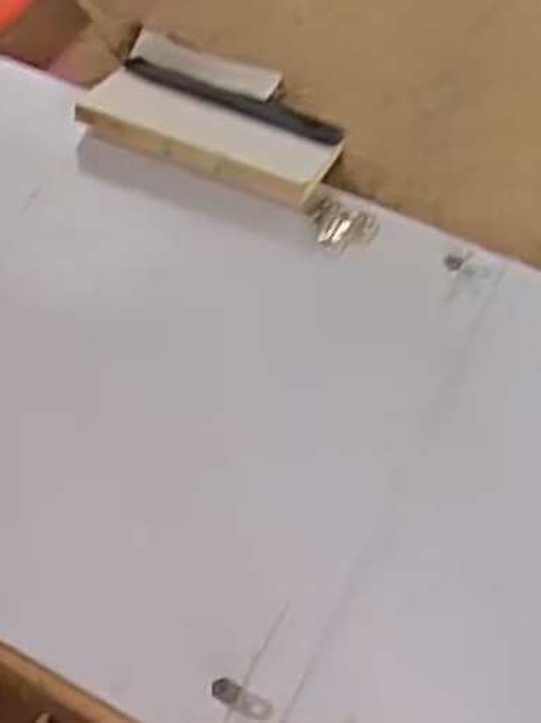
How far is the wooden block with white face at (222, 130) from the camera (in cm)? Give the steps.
Edges: (82, 94), (325, 177)
Actual size ≈ 22.1 cm
Size in pixels = √((325 - 82)² + (177 - 94)²) = 257 px
Focal length ≈ 1020 px
Distance from the camera = focal length × actual size / size in pixels = 1020 × 22.1 / 257 = 87.7 cm
